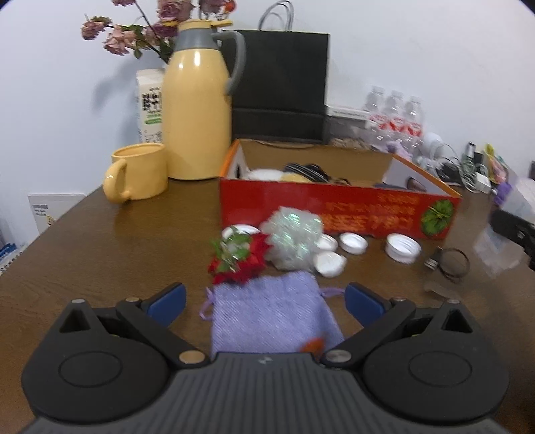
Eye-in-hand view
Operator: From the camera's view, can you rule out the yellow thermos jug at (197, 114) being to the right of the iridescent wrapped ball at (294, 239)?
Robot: Yes.
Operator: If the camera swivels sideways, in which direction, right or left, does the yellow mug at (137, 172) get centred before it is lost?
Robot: Left.
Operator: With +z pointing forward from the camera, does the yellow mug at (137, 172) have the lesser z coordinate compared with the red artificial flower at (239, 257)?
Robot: No.
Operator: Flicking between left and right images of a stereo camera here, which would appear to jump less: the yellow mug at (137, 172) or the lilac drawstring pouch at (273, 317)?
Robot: The yellow mug.
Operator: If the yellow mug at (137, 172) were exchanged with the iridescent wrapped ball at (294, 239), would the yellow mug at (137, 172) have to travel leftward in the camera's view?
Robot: No.
